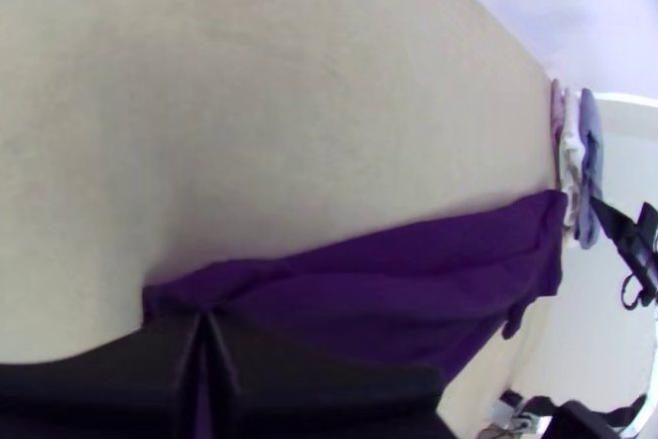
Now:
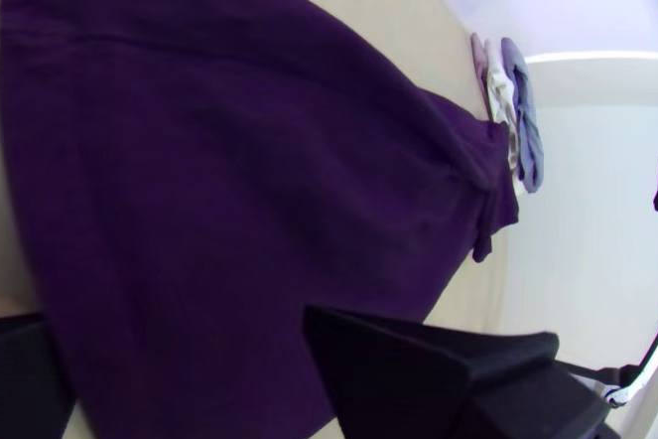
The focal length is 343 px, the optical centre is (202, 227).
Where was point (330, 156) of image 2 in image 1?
[355, 326]
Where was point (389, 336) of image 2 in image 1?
on the gripper
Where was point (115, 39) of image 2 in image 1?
[199, 281]
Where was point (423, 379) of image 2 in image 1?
on the gripper
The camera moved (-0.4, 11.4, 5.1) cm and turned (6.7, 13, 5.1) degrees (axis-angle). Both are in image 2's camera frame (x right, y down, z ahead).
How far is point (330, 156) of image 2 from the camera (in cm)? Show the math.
Same point in image 1: (355, 326)
Lens distortion: too large to triangulate
Estimated depth ≈ 15.4 cm
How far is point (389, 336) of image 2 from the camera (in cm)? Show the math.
Same point in image 1: it moves with the camera, so can't triangulate
Estimated depth ≈ 6.5 cm
